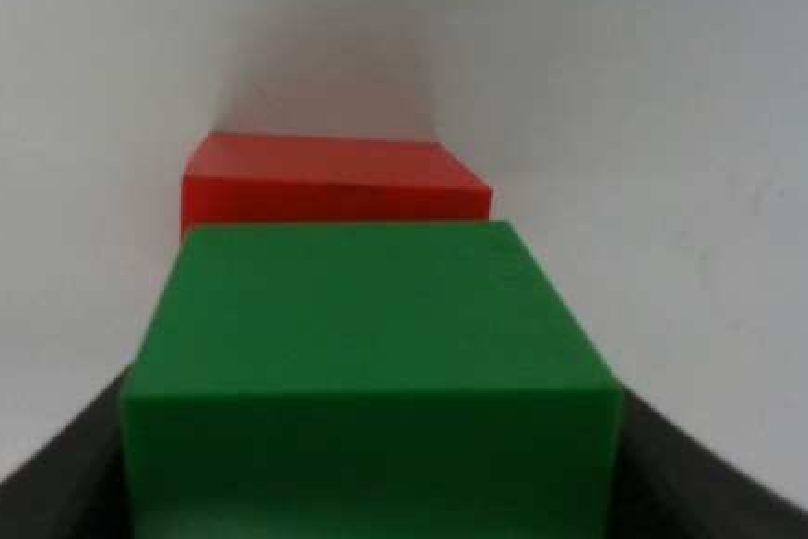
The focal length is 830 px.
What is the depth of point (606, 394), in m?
0.083
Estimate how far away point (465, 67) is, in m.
0.180
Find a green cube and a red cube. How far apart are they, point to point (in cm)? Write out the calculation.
Green cube: pixel (373, 390), depth ≈ 8.1 cm
Red cube: pixel (259, 178), depth ≈ 13.5 cm
Gap across the image ≈ 2.8 cm
Depth gap = 13.5 - 8.1 = 5.4 cm
Distance = √(gap across the image² + depth gap²) = √(2.8² + 5.4²) = 6.1 cm
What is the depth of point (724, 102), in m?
0.186
